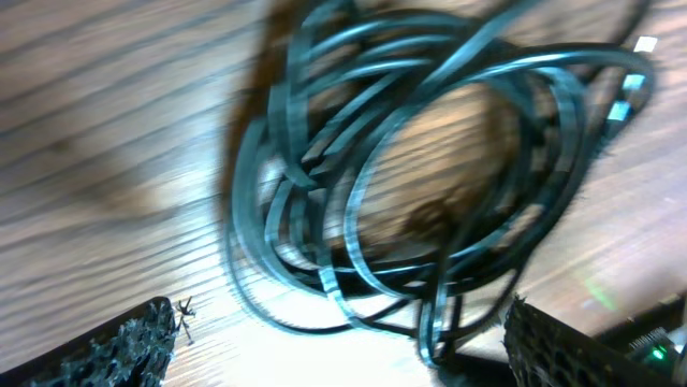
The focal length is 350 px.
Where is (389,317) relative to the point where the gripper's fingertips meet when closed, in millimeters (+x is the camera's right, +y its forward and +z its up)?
(25, 93, -33)

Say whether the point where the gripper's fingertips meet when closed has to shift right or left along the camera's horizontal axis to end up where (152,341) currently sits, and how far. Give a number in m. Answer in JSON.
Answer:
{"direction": "left", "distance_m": 0.046}

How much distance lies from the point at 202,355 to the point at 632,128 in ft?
0.746

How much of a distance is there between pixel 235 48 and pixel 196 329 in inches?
4.53

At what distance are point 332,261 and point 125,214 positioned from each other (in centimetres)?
7.4

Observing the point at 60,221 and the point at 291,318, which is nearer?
the point at 60,221

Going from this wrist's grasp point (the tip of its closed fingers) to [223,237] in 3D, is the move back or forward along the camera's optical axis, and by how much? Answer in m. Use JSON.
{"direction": "forward", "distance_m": 0.024}

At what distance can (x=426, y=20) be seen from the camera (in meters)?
0.095

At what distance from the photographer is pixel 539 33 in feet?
0.370

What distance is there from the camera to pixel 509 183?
0.149m

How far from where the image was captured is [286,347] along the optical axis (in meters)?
0.177

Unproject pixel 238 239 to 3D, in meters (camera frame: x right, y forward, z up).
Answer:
(-0.037, 0.121, -0.016)

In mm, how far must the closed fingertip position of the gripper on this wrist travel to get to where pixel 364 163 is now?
46

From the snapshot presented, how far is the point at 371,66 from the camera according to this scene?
0.316ft

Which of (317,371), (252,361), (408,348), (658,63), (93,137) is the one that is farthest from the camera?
(408,348)

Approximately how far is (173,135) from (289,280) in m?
0.069

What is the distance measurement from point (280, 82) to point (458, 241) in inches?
4.06

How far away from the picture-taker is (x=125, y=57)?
78 millimetres

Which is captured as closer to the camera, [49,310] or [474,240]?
[49,310]

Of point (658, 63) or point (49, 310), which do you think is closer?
point (49, 310)

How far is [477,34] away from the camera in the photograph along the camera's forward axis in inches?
3.94

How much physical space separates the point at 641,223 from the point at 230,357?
276mm

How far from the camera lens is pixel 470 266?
157mm

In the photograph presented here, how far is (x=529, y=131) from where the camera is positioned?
13.3 centimetres

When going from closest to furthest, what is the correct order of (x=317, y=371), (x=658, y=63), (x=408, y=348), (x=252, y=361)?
(x=658, y=63) → (x=252, y=361) → (x=317, y=371) → (x=408, y=348)

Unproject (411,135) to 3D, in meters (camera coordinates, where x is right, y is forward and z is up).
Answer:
(0.023, 0.120, 0.020)

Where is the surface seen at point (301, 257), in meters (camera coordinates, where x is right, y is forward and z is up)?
(-0.017, 0.135, -0.024)
